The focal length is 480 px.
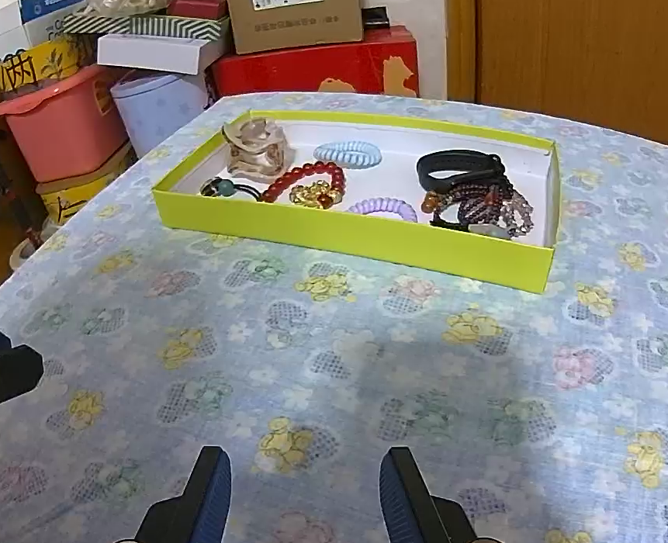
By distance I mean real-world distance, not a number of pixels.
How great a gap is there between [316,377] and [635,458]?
0.162m

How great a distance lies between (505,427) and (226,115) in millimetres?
462

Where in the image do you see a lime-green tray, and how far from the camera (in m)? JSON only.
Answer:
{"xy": [352, 238], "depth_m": 0.291}

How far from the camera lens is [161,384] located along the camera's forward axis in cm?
23.5

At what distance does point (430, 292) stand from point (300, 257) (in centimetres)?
8.6

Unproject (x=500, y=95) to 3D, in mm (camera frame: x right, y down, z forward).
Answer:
(383, -417, 1010)

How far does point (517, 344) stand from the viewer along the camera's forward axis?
9.27 inches

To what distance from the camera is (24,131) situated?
0.792 meters

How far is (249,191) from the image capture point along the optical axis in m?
0.367

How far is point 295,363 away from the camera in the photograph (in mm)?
239

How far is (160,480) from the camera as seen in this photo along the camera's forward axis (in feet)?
0.627

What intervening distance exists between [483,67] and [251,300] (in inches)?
36.50

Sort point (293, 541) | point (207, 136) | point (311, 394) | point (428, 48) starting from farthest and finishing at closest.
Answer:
point (428, 48)
point (207, 136)
point (311, 394)
point (293, 541)

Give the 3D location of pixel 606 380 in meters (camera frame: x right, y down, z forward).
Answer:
(0.140, 0.050, 0.211)

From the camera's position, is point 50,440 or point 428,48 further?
point 428,48

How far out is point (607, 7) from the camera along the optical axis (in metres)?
0.831

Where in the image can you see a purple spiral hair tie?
(383, 207)

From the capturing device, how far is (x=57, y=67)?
2.486ft

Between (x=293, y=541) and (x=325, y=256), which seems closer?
(x=293, y=541)
